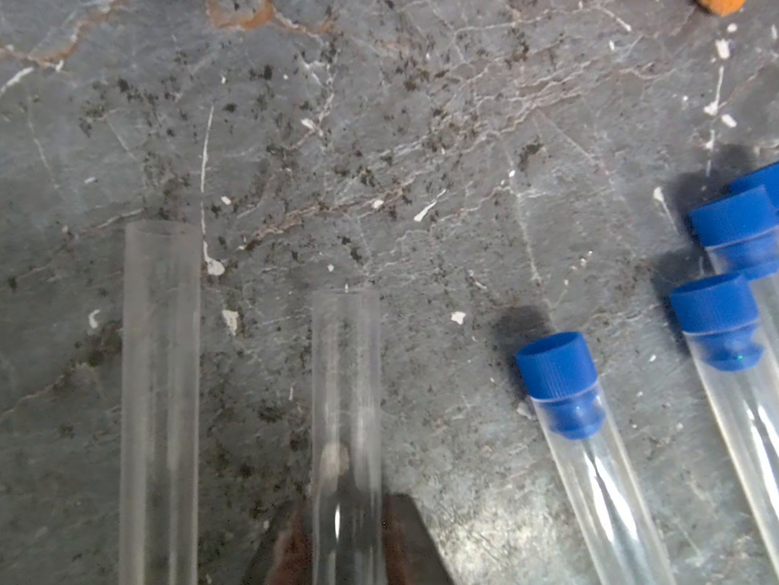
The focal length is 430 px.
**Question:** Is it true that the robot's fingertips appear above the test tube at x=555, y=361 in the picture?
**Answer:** No.

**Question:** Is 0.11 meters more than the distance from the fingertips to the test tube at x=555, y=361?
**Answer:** Yes

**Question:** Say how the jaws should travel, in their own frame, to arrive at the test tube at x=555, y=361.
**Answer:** The hand-frame displacement from the fingertips to the test tube at x=555, y=361 is 0.047 meters right, 0.030 meters up and 0.016 meters forward.

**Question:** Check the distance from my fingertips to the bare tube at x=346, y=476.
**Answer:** The fingertips are 0.010 meters from the bare tube at x=346, y=476.

